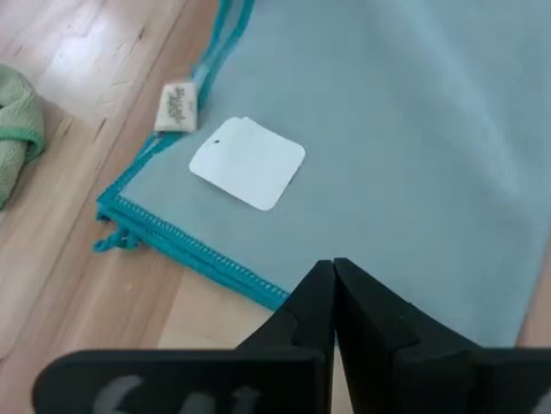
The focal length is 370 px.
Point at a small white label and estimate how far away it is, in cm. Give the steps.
Pixel: (248, 160)
Edges: (228, 193), (265, 129)
Apparent size = √((265 - 228)² + (193 - 129)²) = 74 px
Physical size ≈ 3.7 cm
Depth = focal length × physical size / apparent size = 370 × 3.7 / 74 = 18.5 cm
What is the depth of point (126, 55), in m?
0.247
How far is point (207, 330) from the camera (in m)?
0.150
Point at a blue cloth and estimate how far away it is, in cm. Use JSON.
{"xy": [424, 91], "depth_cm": 17.0}
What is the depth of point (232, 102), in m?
0.200
